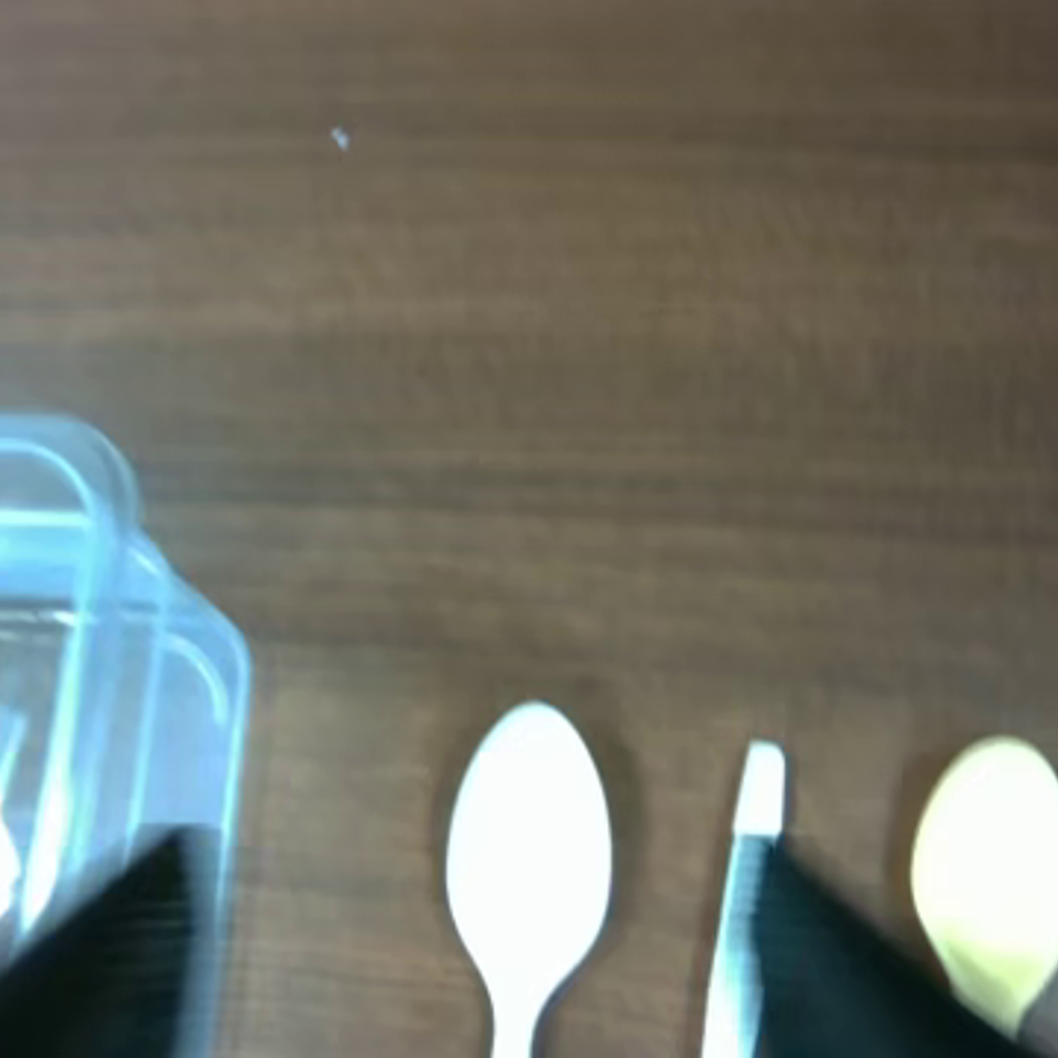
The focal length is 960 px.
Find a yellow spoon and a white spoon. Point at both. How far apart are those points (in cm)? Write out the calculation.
Yellow spoon: at (991, 865), depth ≈ 21.0 cm
White spoon: at (527, 836), depth ≈ 22.2 cm
Difference in the image plane ≈ 10.2 cm
Depth difference = 22.2 - 21.0 = 1.2 cm
Distance = √(difference in the image plane² + depth difference²) = √(10.2² + 1.2²) = 10.3 cm
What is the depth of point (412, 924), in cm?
22.7
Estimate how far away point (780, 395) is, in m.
0.265
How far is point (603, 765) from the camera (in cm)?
23.5
